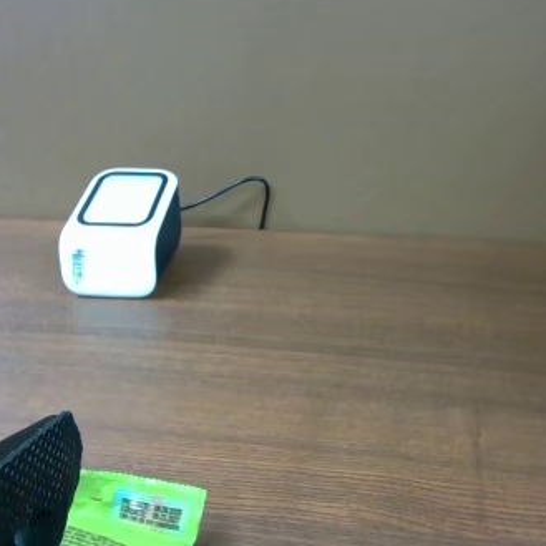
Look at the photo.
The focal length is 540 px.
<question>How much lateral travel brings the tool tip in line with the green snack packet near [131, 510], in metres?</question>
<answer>0.104m left</answer>
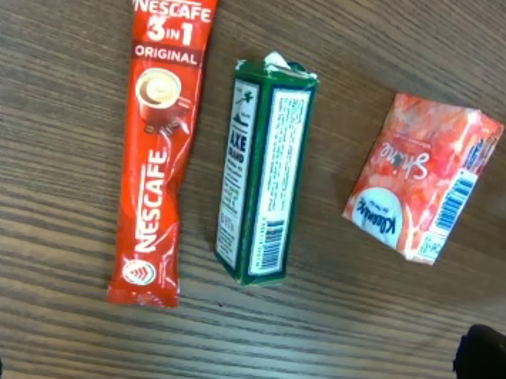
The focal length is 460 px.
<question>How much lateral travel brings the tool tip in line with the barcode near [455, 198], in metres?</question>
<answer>0.104m right</answer>
